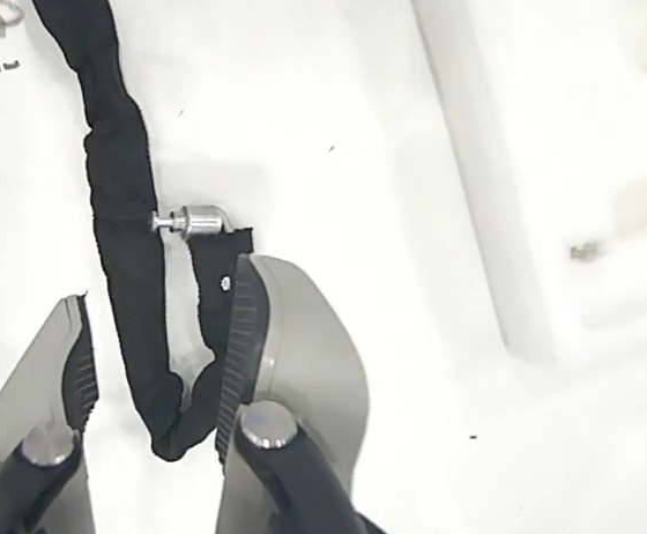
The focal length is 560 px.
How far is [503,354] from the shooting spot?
12.95 inches

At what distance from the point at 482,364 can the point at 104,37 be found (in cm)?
26.2

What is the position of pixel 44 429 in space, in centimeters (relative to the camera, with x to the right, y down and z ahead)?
(-4.4, 2.6, 7.9)

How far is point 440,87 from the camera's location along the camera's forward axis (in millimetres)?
299

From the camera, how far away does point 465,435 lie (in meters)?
0.33

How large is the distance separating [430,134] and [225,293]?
0.436ft

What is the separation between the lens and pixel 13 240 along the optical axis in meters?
0.27

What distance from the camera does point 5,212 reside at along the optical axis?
0.26 metres

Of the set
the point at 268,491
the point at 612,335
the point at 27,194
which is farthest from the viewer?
the point at 612,335

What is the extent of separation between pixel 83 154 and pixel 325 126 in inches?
4.94

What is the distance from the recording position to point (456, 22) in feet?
0.90

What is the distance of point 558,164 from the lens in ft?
0.95

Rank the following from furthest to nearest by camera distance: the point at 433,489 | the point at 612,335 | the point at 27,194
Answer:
1. the point at 433,489
2. the point at 612,335
3. the point at 27,194

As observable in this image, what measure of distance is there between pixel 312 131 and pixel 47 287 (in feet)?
0.53

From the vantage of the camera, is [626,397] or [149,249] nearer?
[149,249]

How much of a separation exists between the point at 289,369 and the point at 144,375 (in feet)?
0.66

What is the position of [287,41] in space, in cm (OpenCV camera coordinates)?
(-2.0, -11.3, 28.8)

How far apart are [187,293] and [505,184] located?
16.2 centimetres

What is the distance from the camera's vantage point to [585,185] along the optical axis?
29.3 centimetres

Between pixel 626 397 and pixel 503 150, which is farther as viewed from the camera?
pixel 626 397

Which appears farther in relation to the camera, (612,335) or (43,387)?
(612,335)

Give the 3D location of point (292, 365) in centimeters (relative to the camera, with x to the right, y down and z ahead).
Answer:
(-0.6, 1.8, 10.1)

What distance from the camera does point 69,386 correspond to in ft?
0.31
